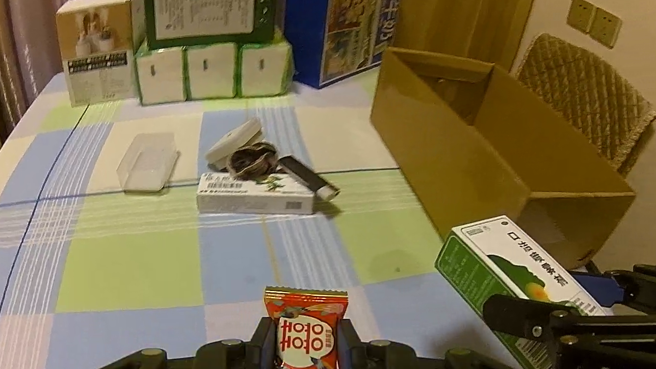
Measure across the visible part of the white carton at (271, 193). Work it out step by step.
Real span ≈ 12.5 cm
Edges: (197, 192), (313, 194)
Span in pixels = √((313 − 197)² + (194 − 192)²) = 116 px
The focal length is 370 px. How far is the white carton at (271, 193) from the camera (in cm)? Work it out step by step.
Depth = focal length × real span / span in pixels = 370 × 12.5 / 116 = 39.9 cm
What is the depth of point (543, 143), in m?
0.444
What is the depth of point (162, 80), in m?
0.515
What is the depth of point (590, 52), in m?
0.615
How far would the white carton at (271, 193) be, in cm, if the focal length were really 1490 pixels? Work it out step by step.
Depth = focal length × real span / span in pixels = 1490 × 12.5 / 116 = 160.6 cm
